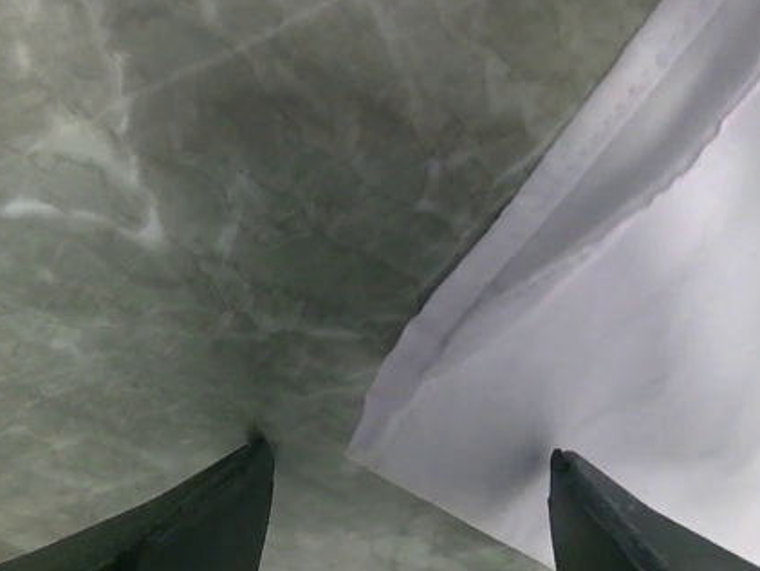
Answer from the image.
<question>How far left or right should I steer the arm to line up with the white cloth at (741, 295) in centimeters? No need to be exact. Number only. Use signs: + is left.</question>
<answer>-6</answer>
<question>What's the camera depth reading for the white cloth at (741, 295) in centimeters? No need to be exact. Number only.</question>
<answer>13</answer>
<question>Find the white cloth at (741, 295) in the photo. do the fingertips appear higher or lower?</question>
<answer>lower</answer>
